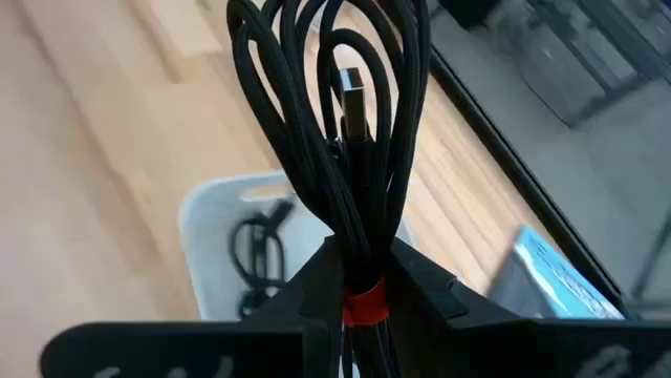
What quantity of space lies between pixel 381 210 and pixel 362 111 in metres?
0.029

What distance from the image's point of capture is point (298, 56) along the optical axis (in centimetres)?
9.8

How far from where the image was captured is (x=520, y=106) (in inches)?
91.51

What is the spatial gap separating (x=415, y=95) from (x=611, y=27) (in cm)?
284.2

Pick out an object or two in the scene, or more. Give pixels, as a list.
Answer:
- red band (365,305)

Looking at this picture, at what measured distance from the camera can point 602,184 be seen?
2.352 meters

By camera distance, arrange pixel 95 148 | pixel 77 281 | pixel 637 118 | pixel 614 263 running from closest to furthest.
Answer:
pixel 77 281 → pixel 95 148 → pixel 614 263 → pixel 637 118

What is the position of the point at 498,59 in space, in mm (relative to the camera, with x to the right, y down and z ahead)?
(1209, -961, 2470)

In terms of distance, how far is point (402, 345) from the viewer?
0.080 metres

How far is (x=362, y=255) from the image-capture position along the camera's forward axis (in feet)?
0.303

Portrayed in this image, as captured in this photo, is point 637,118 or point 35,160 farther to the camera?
point 637,118

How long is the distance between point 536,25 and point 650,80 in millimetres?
840

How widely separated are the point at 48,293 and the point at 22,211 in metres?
0.057

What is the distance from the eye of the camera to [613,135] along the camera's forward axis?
8.939ft

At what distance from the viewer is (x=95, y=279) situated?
0.712 feet

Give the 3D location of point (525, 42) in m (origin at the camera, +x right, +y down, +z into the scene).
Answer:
(1.510, -1.162, 2.642)

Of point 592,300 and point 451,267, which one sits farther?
point 592,300

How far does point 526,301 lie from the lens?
359mm
